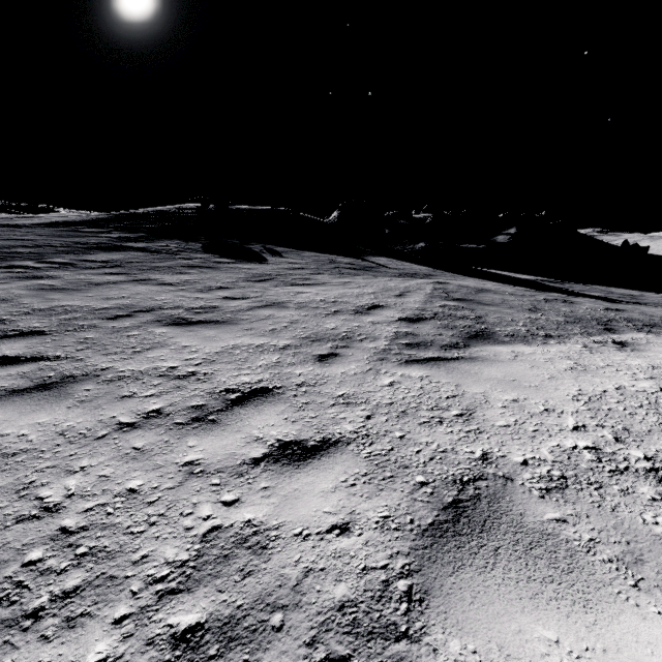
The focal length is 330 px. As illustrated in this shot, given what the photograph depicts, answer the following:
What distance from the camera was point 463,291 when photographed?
8742 mm

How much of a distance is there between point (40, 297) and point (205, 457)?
6.79 m

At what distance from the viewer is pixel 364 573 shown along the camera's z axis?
1540 mm

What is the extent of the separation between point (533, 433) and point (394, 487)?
1.27 m

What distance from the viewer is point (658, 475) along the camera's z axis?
206 cm

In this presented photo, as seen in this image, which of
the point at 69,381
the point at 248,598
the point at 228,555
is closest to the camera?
the point at 248,598

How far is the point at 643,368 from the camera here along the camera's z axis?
3.81 m

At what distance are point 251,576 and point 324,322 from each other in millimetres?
4532

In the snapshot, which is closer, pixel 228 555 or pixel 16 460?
pixel 228 555

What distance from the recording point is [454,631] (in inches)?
50.9

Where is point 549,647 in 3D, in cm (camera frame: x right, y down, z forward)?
(81, 116, 122)

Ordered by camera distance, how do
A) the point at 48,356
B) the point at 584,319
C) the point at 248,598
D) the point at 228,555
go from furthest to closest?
the point at 584,319 → the point at 48,356 → the point at 228,555 → the point at 248,598

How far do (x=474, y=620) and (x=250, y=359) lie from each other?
3.44m

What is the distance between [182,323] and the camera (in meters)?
5.84

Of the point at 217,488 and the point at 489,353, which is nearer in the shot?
the point at 217,488

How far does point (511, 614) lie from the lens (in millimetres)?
1344

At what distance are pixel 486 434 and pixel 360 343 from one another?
98.4 inches

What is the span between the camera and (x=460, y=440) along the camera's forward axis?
251 centimetres

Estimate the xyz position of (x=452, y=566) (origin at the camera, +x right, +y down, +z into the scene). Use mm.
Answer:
(571, 1105, 1554)

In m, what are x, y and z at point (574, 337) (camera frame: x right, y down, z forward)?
(4.27, 0.12, 5.80)

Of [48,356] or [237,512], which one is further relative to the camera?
[48,356]

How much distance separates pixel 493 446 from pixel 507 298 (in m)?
6.95

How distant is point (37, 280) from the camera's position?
26.1 ft
